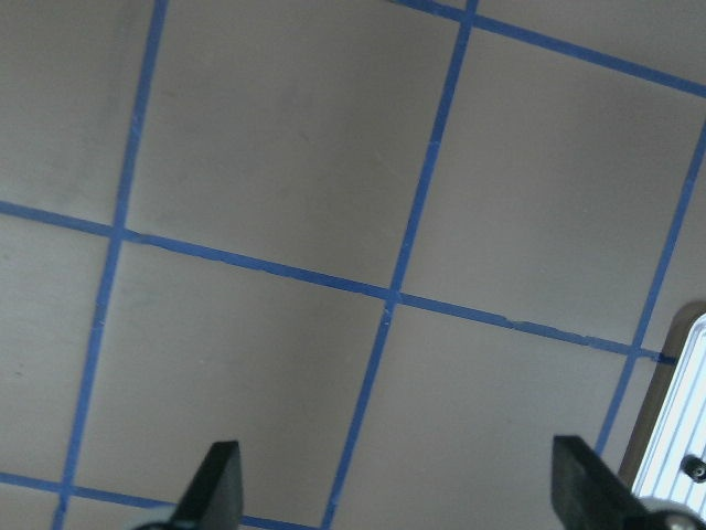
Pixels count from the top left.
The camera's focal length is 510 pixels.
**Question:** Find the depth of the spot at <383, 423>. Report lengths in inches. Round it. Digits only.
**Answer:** 19

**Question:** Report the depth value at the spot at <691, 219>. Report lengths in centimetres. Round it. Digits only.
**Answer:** 47

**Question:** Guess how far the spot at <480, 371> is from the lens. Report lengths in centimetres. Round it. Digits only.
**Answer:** 48

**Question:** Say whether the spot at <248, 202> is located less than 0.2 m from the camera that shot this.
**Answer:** No.

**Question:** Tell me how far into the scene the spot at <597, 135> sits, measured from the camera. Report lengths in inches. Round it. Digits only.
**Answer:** 18

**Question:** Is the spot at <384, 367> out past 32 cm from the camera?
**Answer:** Yes.

